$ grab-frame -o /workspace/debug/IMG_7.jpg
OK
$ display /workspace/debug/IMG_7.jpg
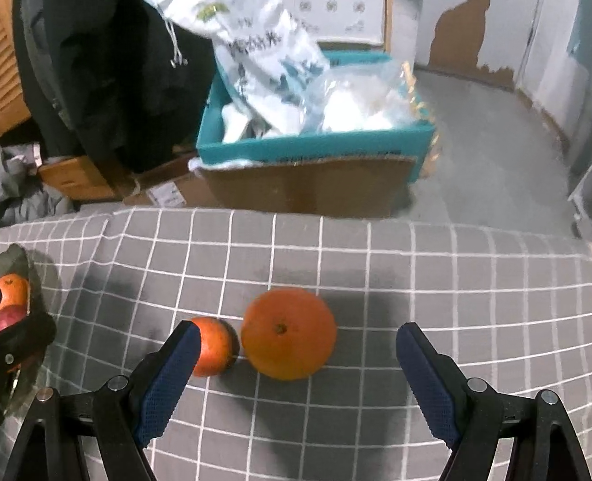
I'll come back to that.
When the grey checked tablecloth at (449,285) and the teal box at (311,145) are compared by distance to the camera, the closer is the grey checked tablecloth.
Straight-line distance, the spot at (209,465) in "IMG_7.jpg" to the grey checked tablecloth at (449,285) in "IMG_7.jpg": 25 cm.
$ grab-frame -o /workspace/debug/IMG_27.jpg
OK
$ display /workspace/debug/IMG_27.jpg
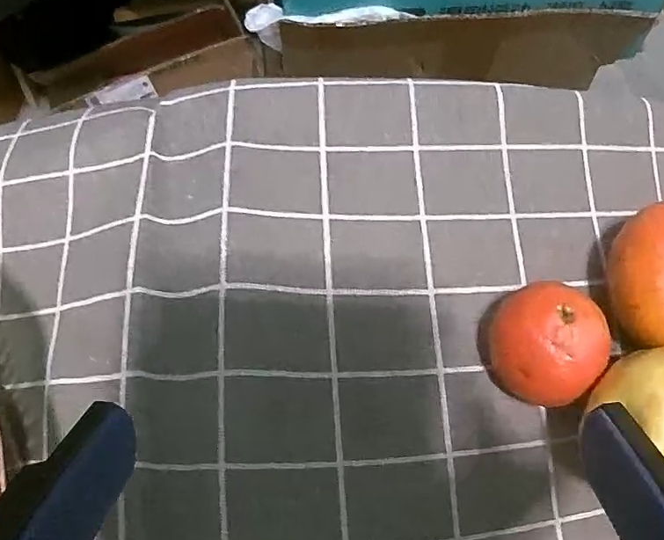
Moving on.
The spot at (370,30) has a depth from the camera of 37 cm.
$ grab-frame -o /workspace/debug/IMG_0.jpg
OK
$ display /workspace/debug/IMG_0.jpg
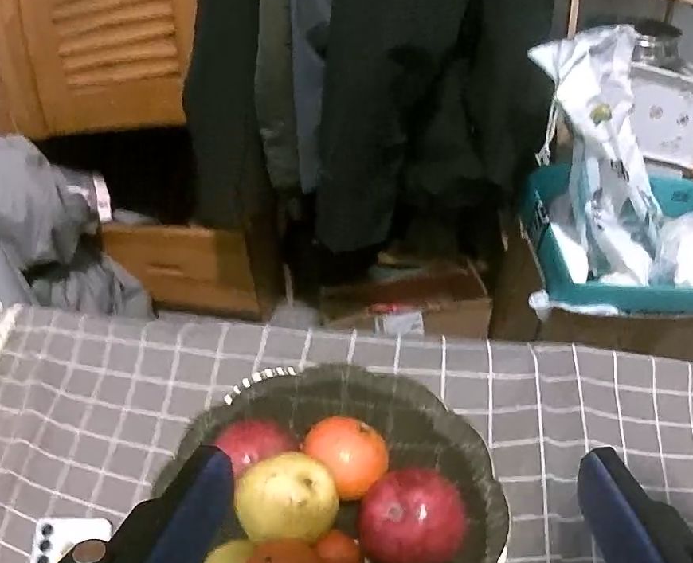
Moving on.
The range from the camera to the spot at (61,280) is 77 cm.
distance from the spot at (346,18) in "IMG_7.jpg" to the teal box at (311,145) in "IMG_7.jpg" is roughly 35 cm
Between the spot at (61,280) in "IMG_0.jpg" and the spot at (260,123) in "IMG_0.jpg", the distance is 47 cm.
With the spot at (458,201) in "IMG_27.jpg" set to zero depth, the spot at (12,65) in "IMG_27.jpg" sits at 45 cm.
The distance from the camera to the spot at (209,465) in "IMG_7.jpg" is 16 cm.
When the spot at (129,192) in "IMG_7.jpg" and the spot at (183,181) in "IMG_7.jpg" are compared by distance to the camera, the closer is the spot at (183,181) in "IMG_7.jpg".
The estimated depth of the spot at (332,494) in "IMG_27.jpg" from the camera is 17 cm.
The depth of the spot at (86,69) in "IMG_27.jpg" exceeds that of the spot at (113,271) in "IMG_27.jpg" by 40 cm.
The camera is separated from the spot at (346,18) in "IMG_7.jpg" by 45 cm.
